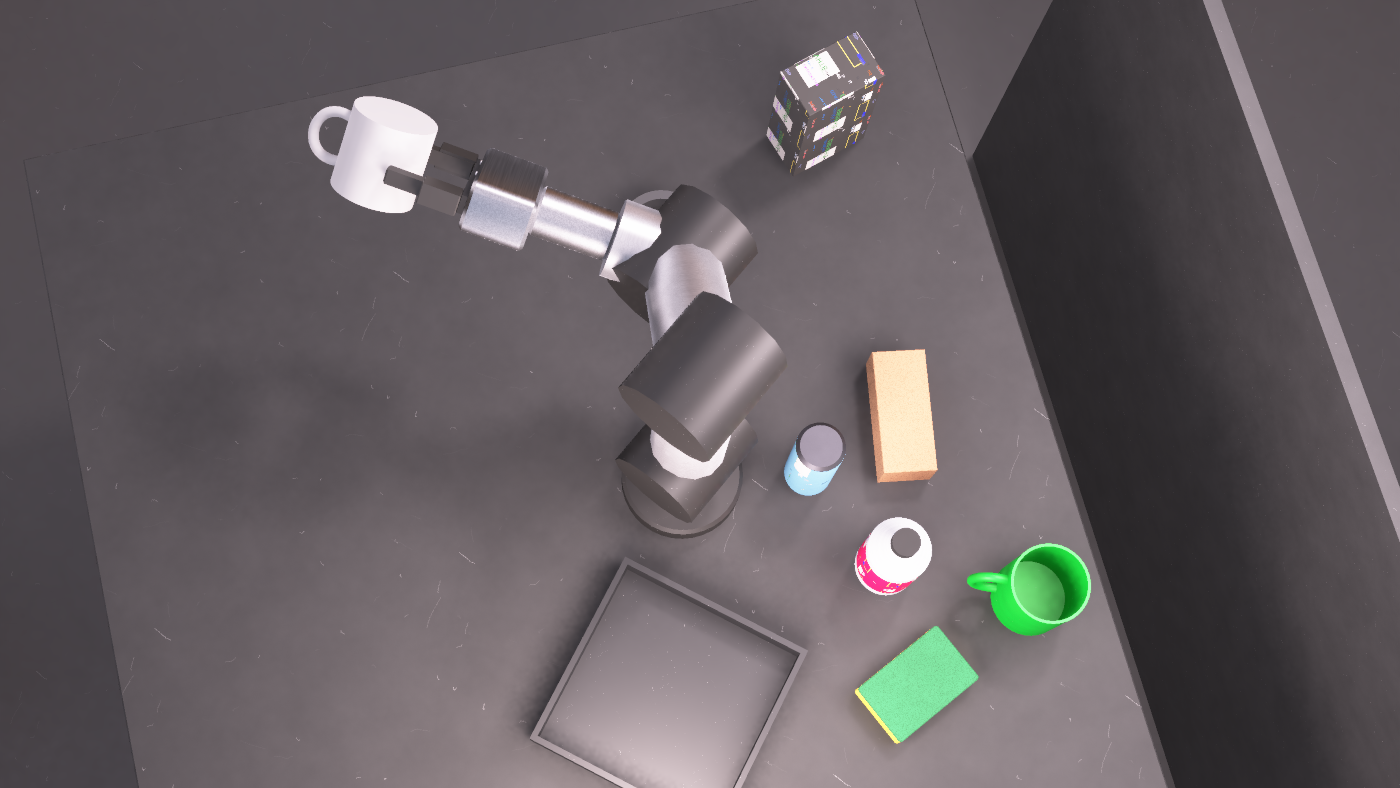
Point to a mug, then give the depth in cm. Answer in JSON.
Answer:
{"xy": [376, 150], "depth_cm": 161.6}

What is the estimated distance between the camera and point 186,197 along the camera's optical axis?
6.628 feet

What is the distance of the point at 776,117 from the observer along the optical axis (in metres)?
2.004

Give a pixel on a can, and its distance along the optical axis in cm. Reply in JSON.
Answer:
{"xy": [814, 458], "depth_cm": 184.1}

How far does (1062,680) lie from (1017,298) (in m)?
1.035

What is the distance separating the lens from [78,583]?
104.53 inches

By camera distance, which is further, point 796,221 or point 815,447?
point 796,221

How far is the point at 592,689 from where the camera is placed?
1.899 m

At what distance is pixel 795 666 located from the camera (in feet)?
6.176

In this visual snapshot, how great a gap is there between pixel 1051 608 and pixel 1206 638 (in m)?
0.540

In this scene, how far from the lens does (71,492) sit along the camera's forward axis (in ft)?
8.823

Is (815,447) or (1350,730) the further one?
(1350,730)

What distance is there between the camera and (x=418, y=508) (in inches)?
76.47

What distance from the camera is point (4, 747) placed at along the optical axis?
2589mm

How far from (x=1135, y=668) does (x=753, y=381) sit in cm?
141.3

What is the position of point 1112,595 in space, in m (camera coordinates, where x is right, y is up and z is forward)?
(0.638, -0.312, 2.730)

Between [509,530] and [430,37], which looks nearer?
[509,530]

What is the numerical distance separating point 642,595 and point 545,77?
24.57 inches

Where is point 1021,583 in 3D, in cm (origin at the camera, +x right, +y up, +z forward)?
(35.5, -20.9, 195.1)
